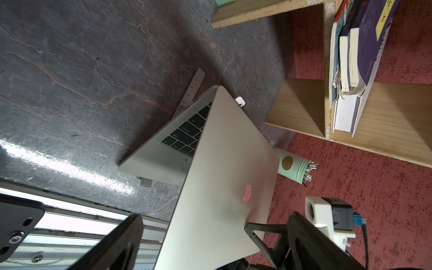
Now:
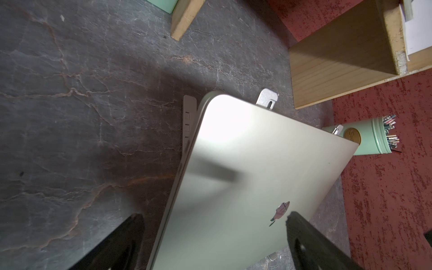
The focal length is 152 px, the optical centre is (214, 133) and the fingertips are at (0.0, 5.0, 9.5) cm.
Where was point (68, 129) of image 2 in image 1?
[128, 48]
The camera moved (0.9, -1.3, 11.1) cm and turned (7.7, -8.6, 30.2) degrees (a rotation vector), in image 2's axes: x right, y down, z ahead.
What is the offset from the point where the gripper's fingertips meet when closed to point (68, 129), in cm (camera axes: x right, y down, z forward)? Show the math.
Match in image 1: (128, 48)
Lens distortion: small
Corrected for the turn = (128, 48) rotated by (-7.7, 8.6, -30.2) degrees = (136, 119)
Disparity in x = 136 − 68 = 68 px
Pixels from centre = 136 − 214 = -78 px
Depth = (focal length × move right − pixels from centre × move ahead) / disparity = (152 × 0.9 − (-78) × 11.1) / 68 = (136.8 − (-865.8)) / 68 = 1002.6 / 68 = 14.7 cm
Right of the camera = (x − centre x) × depth / focal length = (68 − 214) × 14.7 / 152 = -14.1 cm
Down from the camera = (y − centre y) × depth / focal length = (129 − 133) × 14.7 / 152 = -0.4 cm
Offset = (right, down, depth) − fingertips = (-14.1, -0.4, 14.7) − (0.0, 5.0, 9.5) = (-14.1, -5.4, 5.2) cm
Is that point where the fingertips would close? no
